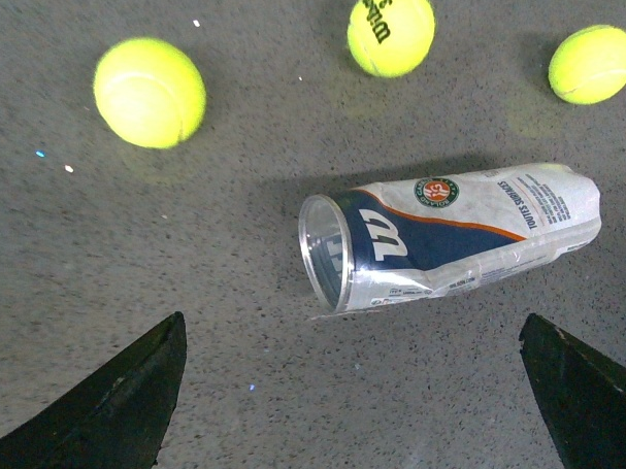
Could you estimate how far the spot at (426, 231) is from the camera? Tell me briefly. Roughly 25.1 centimeters from the viewpoint.
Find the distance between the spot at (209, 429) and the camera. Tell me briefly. About 24.2 centimeters.
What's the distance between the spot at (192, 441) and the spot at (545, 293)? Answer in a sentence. It comes to 28.8 centimeters.
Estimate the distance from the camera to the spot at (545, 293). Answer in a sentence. Its depth is about 33.3 centimeters.
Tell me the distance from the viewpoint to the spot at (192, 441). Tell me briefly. 23.8 centimeters from the camera.
